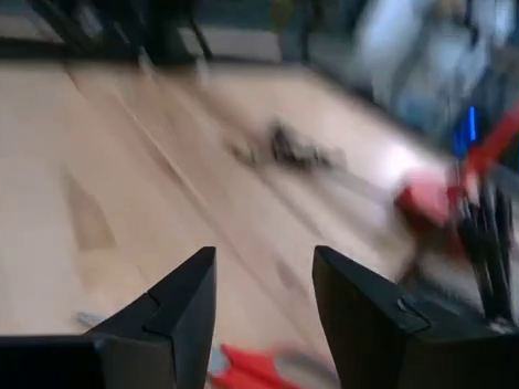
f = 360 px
Tell me the distance between the camera and the scissors located at (x=245, y=371). 0.239 meters
Sideways, where's the scissors located at (x=245, y=371) compared to the fingertips? left by 0.005 meters
As viewed from the wrist camera, by how much is the scissors located at (x=245, y=371) above or below the gripper's line? down by 0.136 meters
